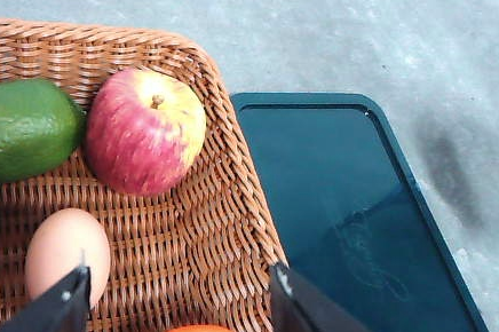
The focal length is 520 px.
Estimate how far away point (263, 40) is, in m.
0.487
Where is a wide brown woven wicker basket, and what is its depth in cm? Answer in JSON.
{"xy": [195, 247], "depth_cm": 33.1}
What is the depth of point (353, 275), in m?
0.381
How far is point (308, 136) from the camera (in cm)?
43.8
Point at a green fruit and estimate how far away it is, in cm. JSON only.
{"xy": [8, 132], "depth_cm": 27.7}
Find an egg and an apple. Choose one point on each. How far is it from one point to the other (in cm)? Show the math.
Egg: pixel (70, 240), depth ~ 27.1 cm
Apple: pixel (145, 124), depth ~ 28.7 cm
Difference in the image plane ~ 7.3 cm
Depth difference = 28.7 - 27.1 = 1.6 cm
Distance = sqrt(difference in the image plane**2 + depth difference**2) = sqrt(7.3**2 + 1.6**2) = 7.5 cm
